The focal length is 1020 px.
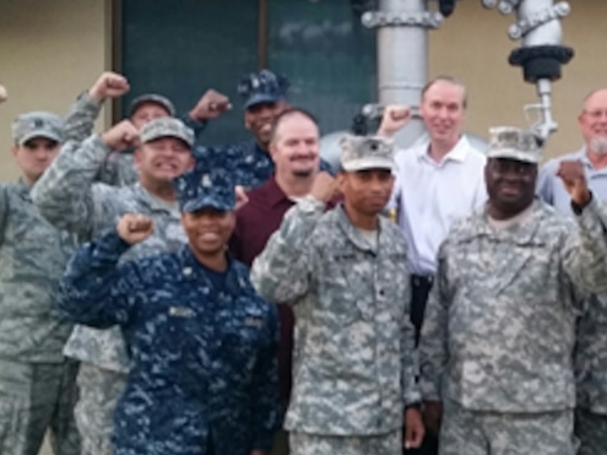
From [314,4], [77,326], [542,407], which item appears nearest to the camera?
[542,407]

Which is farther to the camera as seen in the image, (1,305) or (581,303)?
(1,305)

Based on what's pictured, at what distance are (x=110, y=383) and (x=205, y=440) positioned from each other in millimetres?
595

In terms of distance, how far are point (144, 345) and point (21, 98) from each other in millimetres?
2937

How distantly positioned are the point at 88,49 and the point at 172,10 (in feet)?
1.62

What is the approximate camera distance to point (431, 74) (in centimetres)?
555

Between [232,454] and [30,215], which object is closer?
[232,454]

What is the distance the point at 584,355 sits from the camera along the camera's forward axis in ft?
10.8

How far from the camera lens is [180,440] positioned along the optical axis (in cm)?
306

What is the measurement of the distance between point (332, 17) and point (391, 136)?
240 centimetres

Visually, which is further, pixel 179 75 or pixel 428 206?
pixel 179 75

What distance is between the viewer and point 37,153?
388cm

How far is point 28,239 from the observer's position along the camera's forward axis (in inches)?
157

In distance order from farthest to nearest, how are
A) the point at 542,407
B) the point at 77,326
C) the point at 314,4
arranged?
the point at 314,4, the point at 77,326, the point at 542,407

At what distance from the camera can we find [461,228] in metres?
3.23

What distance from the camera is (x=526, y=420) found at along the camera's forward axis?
121 inches

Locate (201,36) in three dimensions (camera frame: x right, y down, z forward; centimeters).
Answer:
(-55, -105, 573)

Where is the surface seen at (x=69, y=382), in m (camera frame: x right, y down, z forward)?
(-0.87, 0.58, 4.02)

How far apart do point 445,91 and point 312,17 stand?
93.5 inches

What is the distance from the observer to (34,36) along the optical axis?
18.5ft

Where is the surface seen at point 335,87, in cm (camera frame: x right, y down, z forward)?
(18, -78, 571)

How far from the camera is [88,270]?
10.0ft

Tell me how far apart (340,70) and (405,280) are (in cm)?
275
